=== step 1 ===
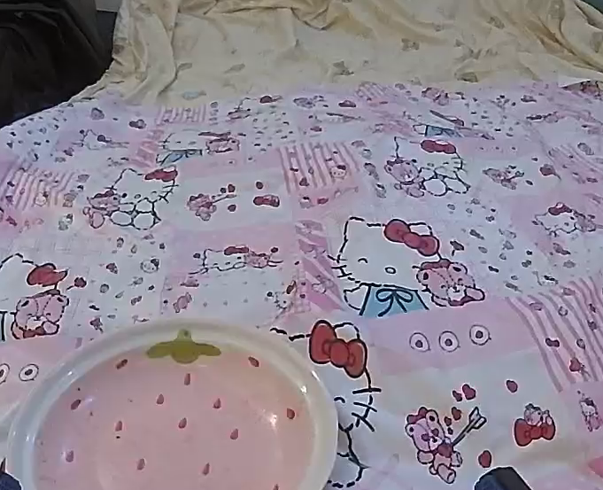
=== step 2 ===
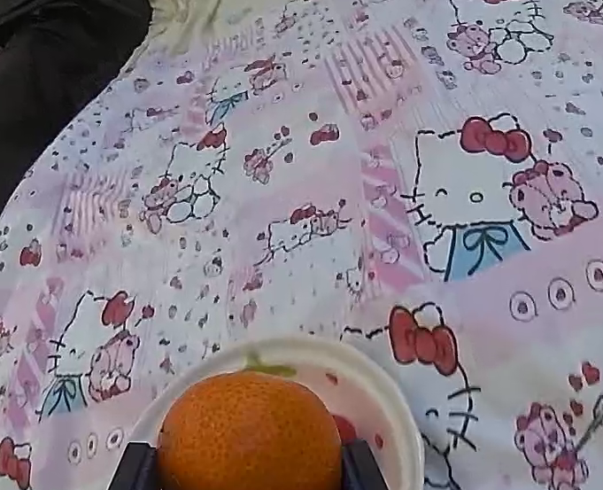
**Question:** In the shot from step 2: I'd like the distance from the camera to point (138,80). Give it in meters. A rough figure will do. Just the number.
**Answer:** 0.75

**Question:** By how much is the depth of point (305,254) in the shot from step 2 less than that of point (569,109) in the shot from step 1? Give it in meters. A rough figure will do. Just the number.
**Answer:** 0.42

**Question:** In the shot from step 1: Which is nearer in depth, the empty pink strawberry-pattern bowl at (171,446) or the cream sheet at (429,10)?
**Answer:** empty pink strawberry-pattern bowl

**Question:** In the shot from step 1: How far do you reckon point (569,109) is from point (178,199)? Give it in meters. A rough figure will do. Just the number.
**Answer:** 0.64

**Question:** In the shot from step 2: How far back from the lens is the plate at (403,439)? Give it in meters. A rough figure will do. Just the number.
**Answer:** 0.25

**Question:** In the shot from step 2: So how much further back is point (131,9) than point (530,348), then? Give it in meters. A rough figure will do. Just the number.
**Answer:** 0.85

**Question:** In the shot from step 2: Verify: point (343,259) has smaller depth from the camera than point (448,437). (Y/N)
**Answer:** N

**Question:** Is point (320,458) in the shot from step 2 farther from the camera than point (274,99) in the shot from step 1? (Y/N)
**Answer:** N

